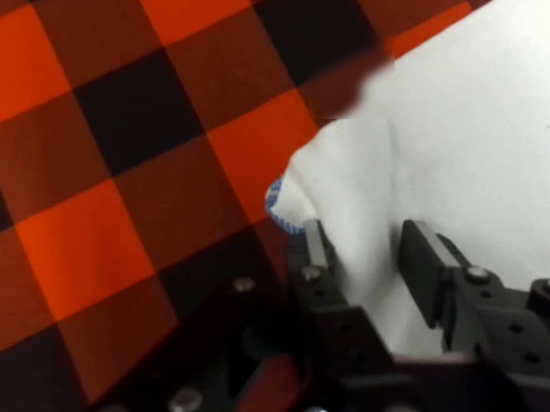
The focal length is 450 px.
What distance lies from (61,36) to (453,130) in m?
0.166

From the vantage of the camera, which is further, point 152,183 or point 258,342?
point 152,183

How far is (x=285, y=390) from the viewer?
0.171 meters

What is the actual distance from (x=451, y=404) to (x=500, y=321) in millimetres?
26

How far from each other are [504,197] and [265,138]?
0.315 ft

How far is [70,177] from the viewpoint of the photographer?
0.601 feet

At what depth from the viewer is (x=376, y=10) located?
192 millimetres

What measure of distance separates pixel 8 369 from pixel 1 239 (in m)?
0.050

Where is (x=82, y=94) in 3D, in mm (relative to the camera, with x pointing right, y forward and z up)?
(-80, 187, 46)

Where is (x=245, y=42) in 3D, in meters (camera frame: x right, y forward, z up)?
(-0.012, 0.190, 0.069)

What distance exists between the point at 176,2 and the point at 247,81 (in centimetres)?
4.7

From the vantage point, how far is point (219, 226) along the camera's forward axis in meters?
0.181

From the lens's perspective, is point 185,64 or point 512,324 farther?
point 185,64

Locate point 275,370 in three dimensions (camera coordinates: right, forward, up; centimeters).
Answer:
(0.0, 17.2, -6.2)

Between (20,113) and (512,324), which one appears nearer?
(512,324)

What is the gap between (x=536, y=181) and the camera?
17.5 cm

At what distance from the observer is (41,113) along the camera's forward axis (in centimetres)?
18.7

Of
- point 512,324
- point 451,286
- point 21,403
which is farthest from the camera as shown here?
point 21,403

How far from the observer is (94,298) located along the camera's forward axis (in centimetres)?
17.7

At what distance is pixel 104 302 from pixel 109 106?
79 mm

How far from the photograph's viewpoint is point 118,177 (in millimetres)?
183

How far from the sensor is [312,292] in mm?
119

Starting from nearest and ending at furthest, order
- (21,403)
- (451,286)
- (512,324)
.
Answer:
1. (512,324)
2. (451,286)
3. (21,403)
